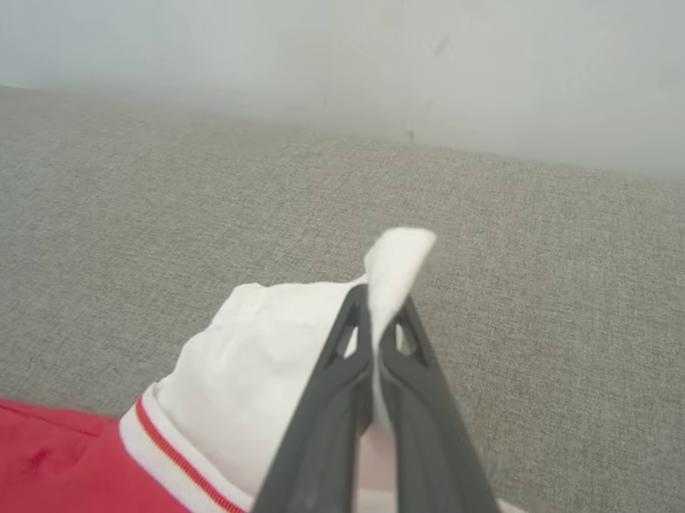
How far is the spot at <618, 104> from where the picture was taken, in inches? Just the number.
14.3
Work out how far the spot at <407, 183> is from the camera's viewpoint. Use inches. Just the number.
10.6
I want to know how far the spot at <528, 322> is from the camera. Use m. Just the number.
0.184
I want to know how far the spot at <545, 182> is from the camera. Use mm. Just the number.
255
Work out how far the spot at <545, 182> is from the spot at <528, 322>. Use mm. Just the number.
106
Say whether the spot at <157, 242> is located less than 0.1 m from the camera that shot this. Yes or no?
No
